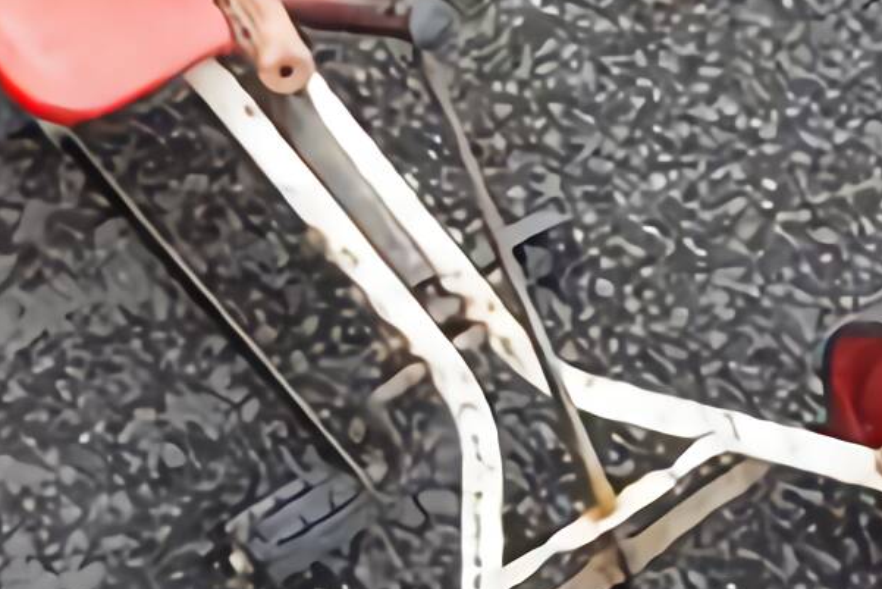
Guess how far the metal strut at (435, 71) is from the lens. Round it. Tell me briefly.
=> It's about 130 cm away.
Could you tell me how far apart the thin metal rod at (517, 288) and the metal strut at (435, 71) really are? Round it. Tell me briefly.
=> That's roughly 13 cm.
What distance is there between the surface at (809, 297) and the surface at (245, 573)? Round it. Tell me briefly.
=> It's about 43 cm.
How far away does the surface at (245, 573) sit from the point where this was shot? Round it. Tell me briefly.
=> The surface at (245, 573) sits about 155 cm away.
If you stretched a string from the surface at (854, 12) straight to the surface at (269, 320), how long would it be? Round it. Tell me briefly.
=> 47 cm
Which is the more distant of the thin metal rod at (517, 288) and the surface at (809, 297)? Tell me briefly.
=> The surface at (809, 297) is deeper.
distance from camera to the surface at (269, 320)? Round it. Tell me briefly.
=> Roughly 161 cm.
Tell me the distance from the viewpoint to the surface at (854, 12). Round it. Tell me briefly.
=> Roughly 171 cm.
